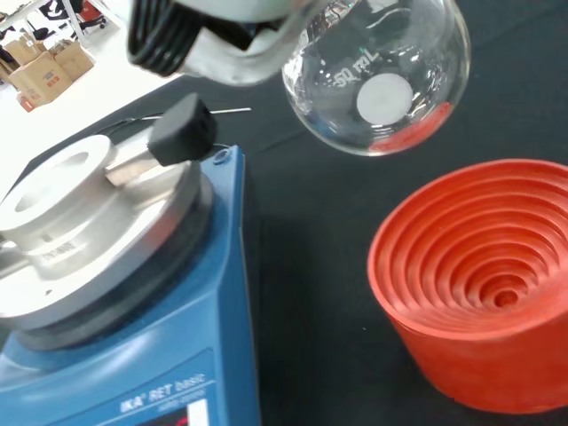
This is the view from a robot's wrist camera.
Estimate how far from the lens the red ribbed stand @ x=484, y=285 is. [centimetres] 24.9
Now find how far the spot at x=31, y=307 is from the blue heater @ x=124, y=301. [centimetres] 4.3
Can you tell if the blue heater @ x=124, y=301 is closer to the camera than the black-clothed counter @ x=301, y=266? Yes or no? yes
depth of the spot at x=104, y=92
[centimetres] 471.3
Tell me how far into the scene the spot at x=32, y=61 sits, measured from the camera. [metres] 5.582
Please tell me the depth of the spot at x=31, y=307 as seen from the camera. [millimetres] 265
